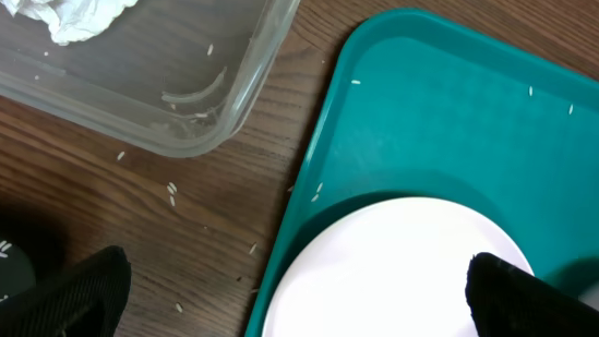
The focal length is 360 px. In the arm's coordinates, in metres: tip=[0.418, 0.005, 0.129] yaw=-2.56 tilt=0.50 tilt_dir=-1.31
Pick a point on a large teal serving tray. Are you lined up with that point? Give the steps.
Large teal serving tray: at (455, 128)
Spot straight below the gripper: (263, 197)
Error right in the image ≈ 0.133 m
Error up in the image ≈ 0.047 m
Image right, in the arm's axes = (cos(yaw), sin(yaw)) = (cos(-2.56), sin(-2.56)) = (-0.836, -0.549)
Image up, in the arm's axes = (-sin(yaw), cos(yaw)) = (0.549, -0.836)
Move = error right * image right + error up * image up = 0.133 * (-0.836, -0.549) + 0.047 * (0.549, -0.836) = (-0.085, -0.112) m
Target = tip + move = (0.418, 0.005) + (-0.085, -0.112) = (0.333, -0.107) m
Length of the move = sqrt((-0.085)^2 + (-0.112)^2) = 0.141 m
Lined up (within 0.02 m)? 0.141 >= 0.02, so no
